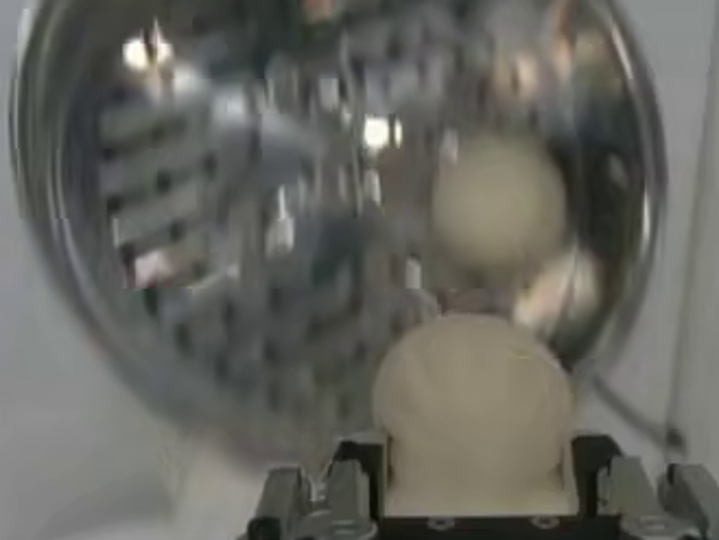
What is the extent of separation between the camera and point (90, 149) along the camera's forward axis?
14.21 inches

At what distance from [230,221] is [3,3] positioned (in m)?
0.262

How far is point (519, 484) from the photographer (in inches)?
8.32

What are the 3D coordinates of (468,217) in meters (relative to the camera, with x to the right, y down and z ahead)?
(0.054, -0.026, 0.350)

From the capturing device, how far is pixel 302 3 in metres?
0.394

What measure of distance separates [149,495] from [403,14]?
340 millimetres

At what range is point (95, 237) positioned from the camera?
1.167ft

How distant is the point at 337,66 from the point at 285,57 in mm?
28

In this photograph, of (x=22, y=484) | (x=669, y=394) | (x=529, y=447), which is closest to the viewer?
(x=529, y=447)

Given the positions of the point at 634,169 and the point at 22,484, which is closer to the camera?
the point at 634,169

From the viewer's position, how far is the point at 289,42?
0.391 meters

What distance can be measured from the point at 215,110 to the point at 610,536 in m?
0.296

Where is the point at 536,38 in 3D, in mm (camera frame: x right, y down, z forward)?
(97, -126, 387)

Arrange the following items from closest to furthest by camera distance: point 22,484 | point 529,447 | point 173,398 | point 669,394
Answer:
point 529,447 < point 173,398 < point 22,484 < point 669,394

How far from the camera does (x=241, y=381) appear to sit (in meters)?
0.366

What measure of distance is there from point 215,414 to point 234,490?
0.196 ft

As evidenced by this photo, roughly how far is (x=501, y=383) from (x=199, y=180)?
21.1 centimetres

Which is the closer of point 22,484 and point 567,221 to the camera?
point 567,221

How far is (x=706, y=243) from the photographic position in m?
0.602

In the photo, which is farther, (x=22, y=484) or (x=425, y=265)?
(x=22, y=484)

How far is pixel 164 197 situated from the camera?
1.206 ft

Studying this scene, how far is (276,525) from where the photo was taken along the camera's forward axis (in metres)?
0.156

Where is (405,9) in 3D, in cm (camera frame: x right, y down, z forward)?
(2.6, -14.4, 40.1)
